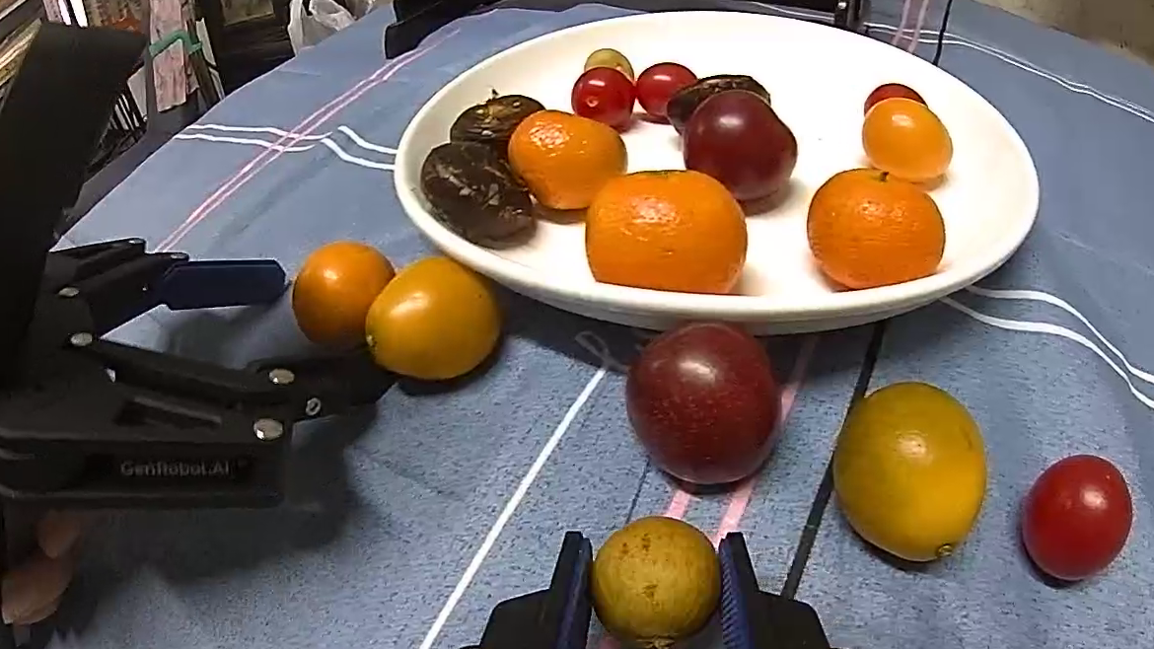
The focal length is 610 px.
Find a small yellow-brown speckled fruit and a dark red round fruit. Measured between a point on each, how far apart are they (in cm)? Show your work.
Small yellow-brown speckled fruit: pixel (655, 582), depth ≈ 10.6 cm
Dark red round fruit: pixel (702, 402), depth ≈ 13.5 cm
Difference in the image plane ≈ 3.4 cm
Depth difference = 13.5 − 10.6 = 2.9 cm
Straight-line distance = √(difference in the image plane² + depth difference²) = √(3.4² + 2.9²) = 4.5 cm
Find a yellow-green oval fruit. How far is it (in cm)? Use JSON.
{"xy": [909, 471], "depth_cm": 12.1}
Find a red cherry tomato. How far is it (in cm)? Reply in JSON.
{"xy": [1077, 516], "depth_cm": 11.6}
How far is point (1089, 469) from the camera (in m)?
0.119
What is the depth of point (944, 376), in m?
0.172
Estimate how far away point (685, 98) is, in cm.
22.2
